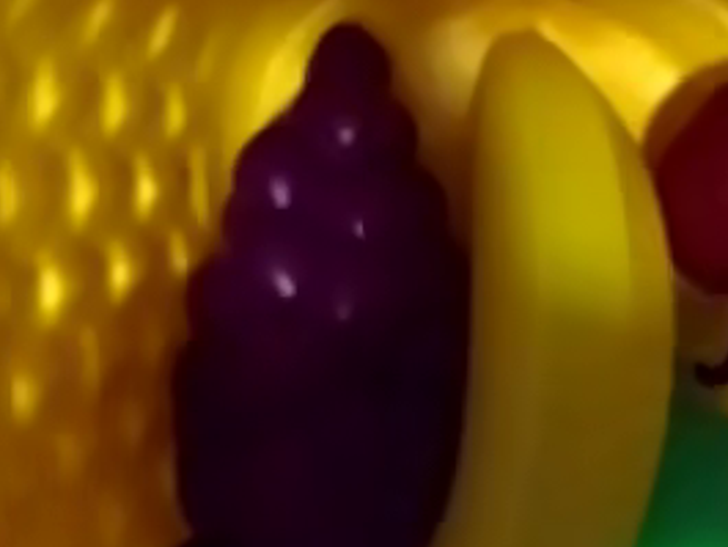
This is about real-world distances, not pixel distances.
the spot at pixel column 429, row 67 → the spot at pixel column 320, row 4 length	3 cm
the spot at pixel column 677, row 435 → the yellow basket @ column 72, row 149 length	12 cm
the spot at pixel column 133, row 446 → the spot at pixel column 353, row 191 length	5 cm
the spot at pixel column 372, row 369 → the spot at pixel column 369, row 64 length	6 cm
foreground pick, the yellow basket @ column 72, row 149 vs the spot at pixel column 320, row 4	the yellow basket @ column 72, row 149
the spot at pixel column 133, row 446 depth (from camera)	17 cm
